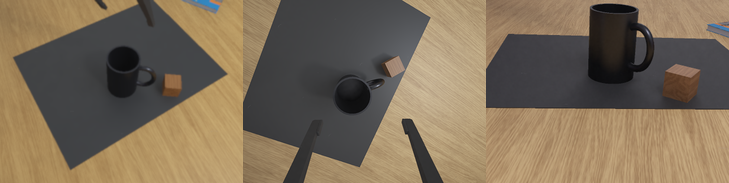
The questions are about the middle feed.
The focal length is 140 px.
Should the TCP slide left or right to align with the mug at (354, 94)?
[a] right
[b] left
[b]
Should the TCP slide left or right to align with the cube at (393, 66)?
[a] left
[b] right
[b]
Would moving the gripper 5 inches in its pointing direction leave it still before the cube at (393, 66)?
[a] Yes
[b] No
[a]
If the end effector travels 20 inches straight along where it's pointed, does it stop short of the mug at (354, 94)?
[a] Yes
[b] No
[b]
